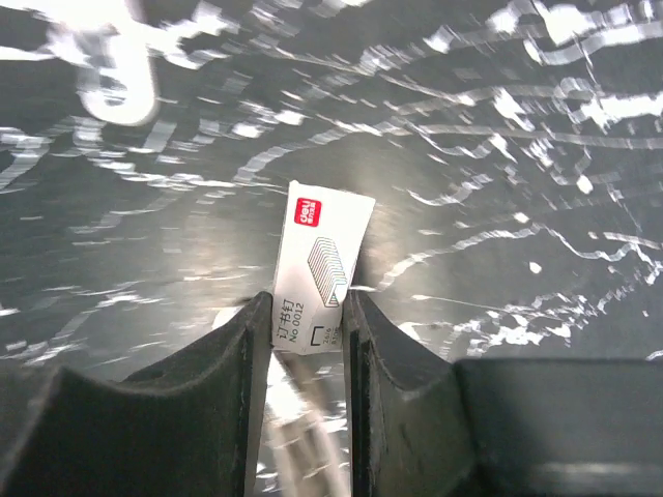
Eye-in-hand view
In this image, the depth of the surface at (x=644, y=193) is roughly 0.208 meters.
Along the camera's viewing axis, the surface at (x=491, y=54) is 0.203 meters out.
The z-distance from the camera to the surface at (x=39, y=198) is 0.209 meters.
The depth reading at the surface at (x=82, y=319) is 0.213 meters.
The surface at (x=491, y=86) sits 0.204 meters from the camera.
